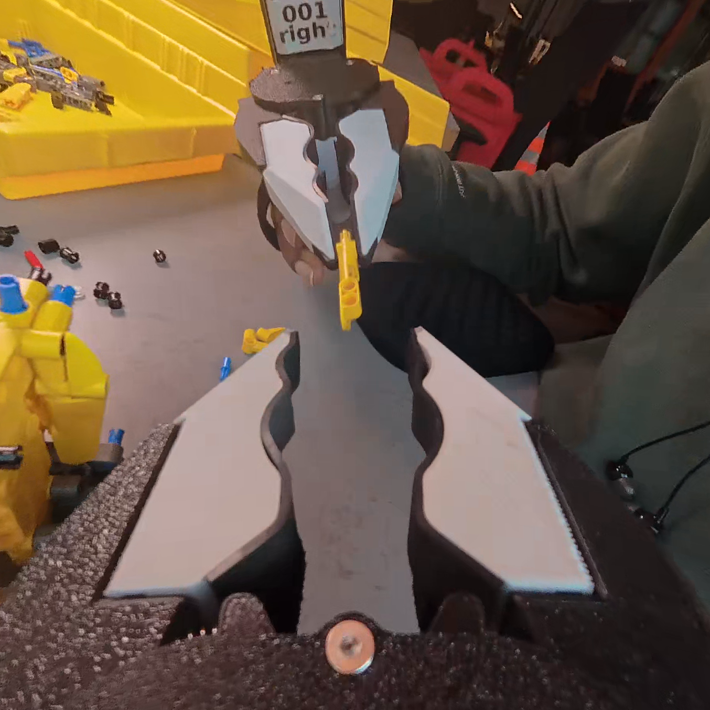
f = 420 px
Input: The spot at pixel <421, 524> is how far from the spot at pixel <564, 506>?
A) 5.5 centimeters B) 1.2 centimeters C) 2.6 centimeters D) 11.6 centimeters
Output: C
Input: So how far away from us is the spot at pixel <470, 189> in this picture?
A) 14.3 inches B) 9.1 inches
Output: A
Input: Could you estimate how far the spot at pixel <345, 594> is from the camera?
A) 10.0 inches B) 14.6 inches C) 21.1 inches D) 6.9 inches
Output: D
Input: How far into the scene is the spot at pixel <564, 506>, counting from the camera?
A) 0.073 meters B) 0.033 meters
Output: A
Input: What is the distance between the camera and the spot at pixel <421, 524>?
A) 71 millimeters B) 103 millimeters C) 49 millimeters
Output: A
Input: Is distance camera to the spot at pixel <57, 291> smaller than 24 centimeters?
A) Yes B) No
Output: A
